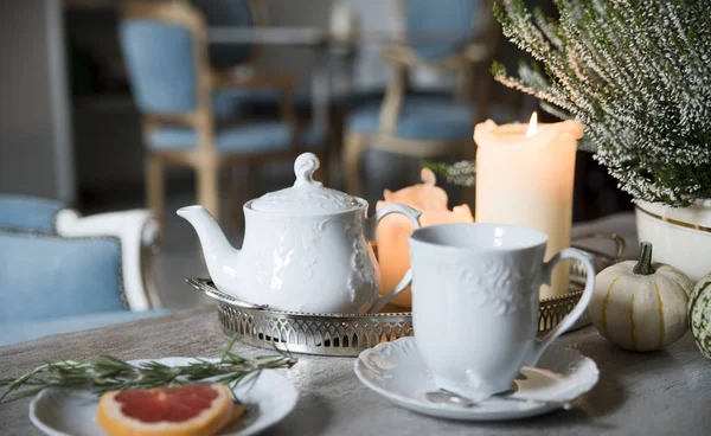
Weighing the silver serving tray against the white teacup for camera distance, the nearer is the white teacup.
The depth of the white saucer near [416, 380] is eighty-seven centimetres.
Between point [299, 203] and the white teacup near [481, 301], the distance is nineteen centimetres.
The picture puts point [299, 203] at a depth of ninety-five centimetres.
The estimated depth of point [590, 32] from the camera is ninety-four centimetres.
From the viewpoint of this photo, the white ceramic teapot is ninety-four centimetres away.
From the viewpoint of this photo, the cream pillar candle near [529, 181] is ninety-eight centimetres away.
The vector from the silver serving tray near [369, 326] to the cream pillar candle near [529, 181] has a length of seventeen centimetres.
